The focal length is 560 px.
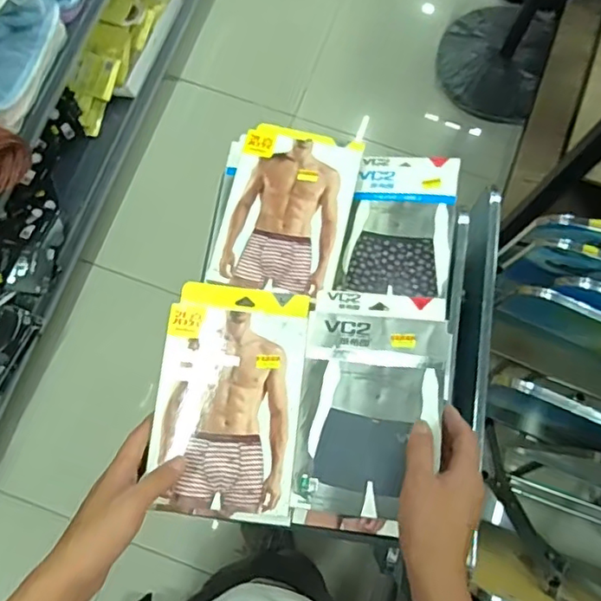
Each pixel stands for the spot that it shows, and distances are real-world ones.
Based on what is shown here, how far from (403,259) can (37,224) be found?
3.661ft

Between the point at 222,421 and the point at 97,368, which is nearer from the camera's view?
the point at 222,421

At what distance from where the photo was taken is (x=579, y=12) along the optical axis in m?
1.508

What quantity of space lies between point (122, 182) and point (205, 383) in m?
1.205

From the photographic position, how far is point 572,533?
56.07 inches

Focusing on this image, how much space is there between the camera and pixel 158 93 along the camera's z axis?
1.641m

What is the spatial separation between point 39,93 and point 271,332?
0.984 m

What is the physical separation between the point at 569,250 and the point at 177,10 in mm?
1273

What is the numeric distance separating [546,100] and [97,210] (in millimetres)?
1229

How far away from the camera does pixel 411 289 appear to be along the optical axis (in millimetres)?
631

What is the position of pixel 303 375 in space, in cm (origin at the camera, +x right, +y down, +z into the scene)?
(0.3, 7.1, 53.3)

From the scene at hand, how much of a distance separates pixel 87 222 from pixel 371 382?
3.868 ft

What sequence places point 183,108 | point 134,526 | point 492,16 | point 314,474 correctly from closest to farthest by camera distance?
point 134,526 → point 314,474 → point 492,16 → point 183,108

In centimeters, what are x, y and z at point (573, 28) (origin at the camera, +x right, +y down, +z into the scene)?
(73.8, -73.6, 152.6)

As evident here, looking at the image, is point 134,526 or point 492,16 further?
point 492,16

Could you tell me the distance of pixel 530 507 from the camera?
1.437 metres

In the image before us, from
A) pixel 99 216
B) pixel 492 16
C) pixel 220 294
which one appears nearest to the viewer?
pixel 220 294

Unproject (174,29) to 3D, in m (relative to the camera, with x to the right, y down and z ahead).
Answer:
(-0.357, -0.770, 1.600)

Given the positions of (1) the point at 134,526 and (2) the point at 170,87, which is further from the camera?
(2) the point at 170,87

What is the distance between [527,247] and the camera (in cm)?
92.6

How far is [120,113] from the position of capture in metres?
1.515

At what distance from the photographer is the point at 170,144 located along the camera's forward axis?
2098 mm

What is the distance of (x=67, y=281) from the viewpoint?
4.849 feet
